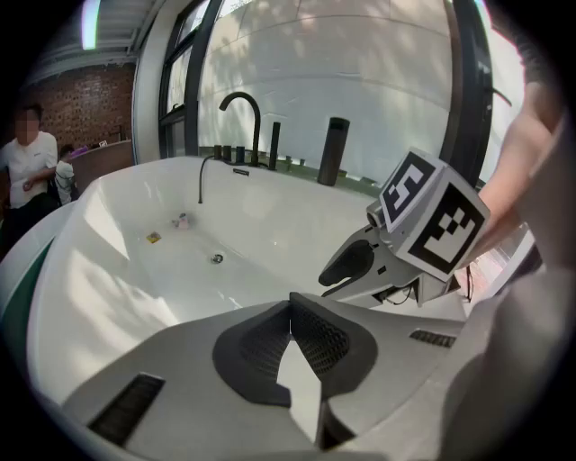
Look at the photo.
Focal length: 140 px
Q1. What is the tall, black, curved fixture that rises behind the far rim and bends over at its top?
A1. A faucet

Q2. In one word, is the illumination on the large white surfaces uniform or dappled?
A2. Dappled

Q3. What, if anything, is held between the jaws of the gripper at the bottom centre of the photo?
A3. The gripper is not holding anything.

Q4. Range to the black arched faucet at (257, 125), in cm? Return JSON.
A4. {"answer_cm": 46.9}

